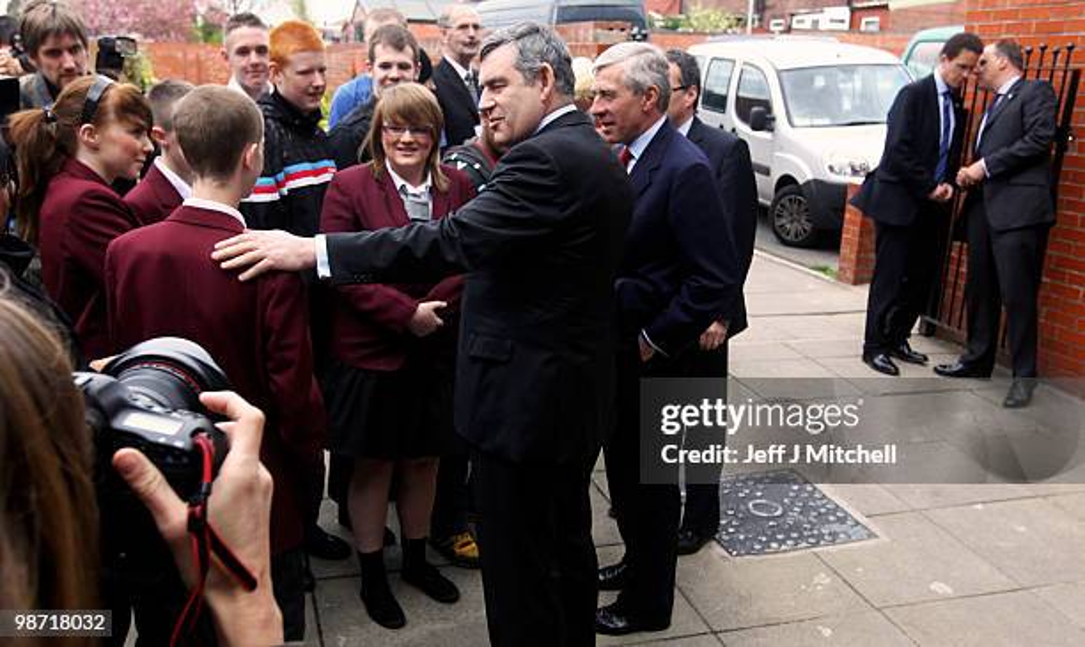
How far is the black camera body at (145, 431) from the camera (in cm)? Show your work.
Endpoints: (74, 381), (227, 442)
Physical size ~ 22.3 cm
Size in the image = sqrt((227 - 74)**2 + (442 - 381)**2) = 165 px
Focal length ~ 950 px
Distance from the camera = focal length * physical size / size in the image = 950 * 22.3 / 165 = 128.4 cm
